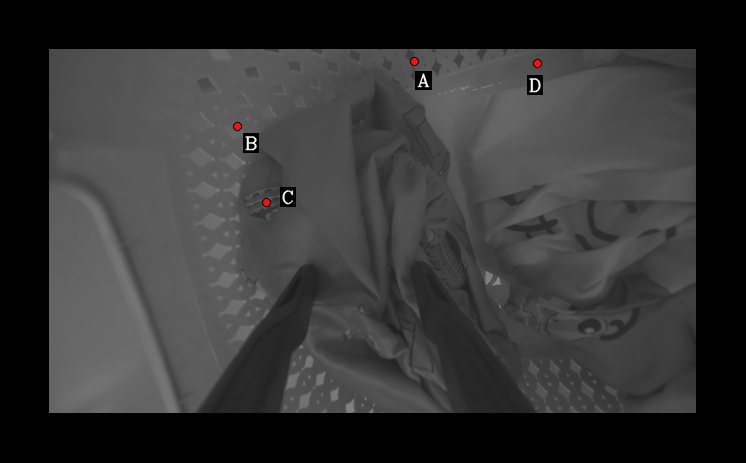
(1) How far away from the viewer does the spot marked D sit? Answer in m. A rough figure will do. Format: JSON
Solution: {"answer_m": 0.13}
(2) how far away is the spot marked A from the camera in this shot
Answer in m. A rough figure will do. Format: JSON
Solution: {"answer_m": 0.13}
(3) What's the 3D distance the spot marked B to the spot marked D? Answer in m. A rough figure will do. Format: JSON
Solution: {"answer_m": 0.16}
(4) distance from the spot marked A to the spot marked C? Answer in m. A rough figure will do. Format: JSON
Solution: {"answer_m": 0.11}
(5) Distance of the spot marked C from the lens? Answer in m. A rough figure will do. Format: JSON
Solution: {"answer_m": 0.11}
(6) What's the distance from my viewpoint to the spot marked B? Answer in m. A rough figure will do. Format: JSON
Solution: {"answer_m": 0.12}
